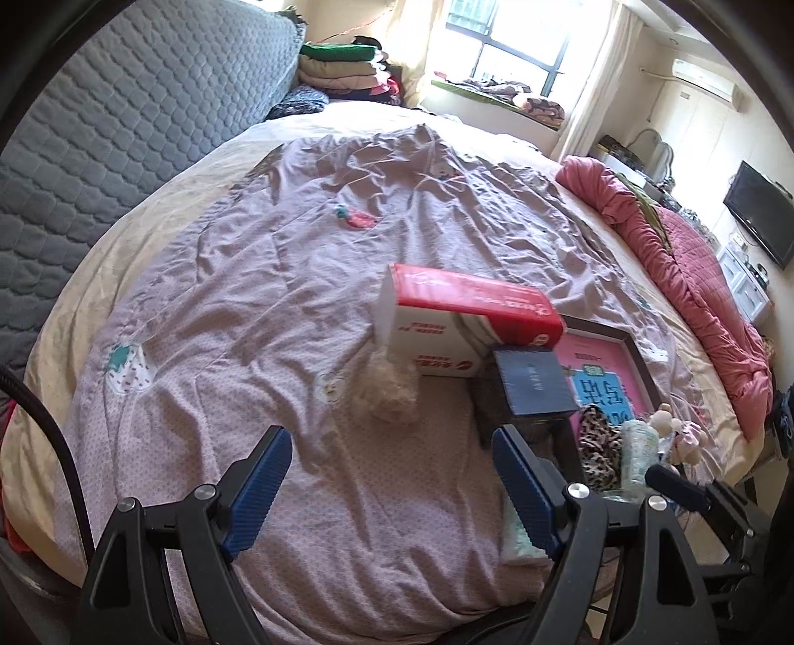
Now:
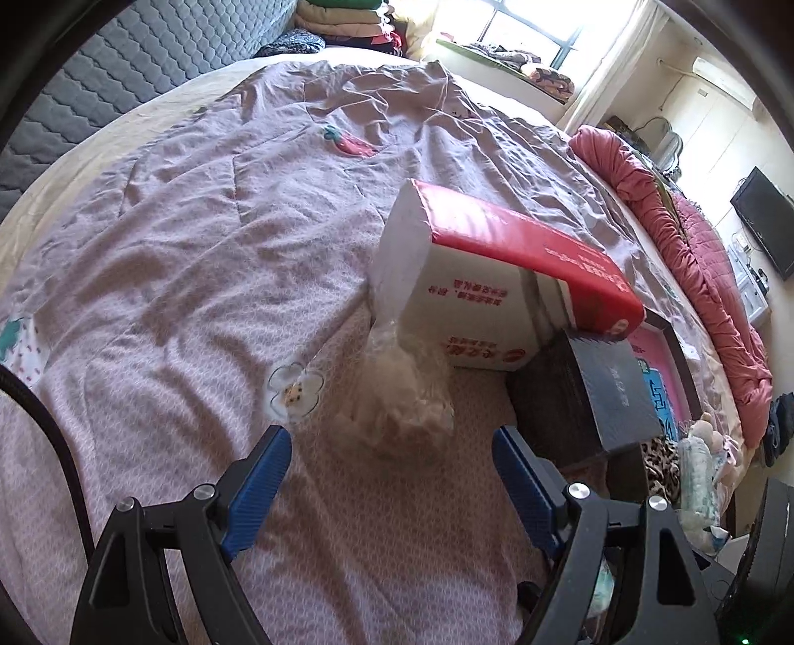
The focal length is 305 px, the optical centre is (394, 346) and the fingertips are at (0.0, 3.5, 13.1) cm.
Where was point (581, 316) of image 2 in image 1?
[504, 335]
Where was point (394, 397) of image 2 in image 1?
[382, 385]
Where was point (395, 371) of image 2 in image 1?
[383, 372]
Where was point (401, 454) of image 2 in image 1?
[389, 420]
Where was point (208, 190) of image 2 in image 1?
[261, 264]
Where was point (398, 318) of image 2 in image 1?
[386, 345]
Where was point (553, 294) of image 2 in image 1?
[476, 325]
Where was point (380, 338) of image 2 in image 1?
[376, 356]
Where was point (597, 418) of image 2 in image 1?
[510, 396]
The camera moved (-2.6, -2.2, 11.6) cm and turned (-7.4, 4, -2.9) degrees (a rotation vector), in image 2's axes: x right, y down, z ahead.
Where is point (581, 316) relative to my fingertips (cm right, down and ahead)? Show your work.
Match in image 1: (504, 335)
Lens distortion: too large to triangulate
Depth by eye ≈ 15.3 cm
Right of the camera ≈ 10.9 cm
Down from the camera ≈ -1.8 cm
From the fingertips = (right, down, depth) − fingertips = (10.9, -1.8, 15.3) − (0.0, 3.5, 13.1) = (10.9, -5.3, 2.2) cm
If I closed now, would that point be between the fingertips? no
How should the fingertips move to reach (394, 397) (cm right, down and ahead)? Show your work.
Match in image 1: (382, 385)
Lens distortion: small
Without the rotation = (382, 385) rotated by (7.4, -4, 2.9) degrees = (360, 344)
Disparity in y = 344 − 397 = -53 px
Pixels from centre = 344 − 346 = -2 px
Depth = (focal length × move down − pixels from centre × move ahead) / disparity = (305 × (-2.2) − (-2) × 11.6) / (-53) = (-671 − (-23.2)) / (-53) = -647.8 / (-53) = 12.2 cm
Right of the camera = (x − centre x) × depth / focal length = (394 − 394) × 12.2 / 305 = 0.0 cm
Down from the camera = (y − centre y) × depth / focal length = (397 − 346) × 12.2 / 305 = 2.0 cm
From the fingertips = (right, down, depth) − fingertips = (0.0, 2.0, 12.2) − (0.0, 3.5, 13.1) = (0.0, -1.5, -0.9) cm
If I closed now, would that point be between the fingertips? maybe
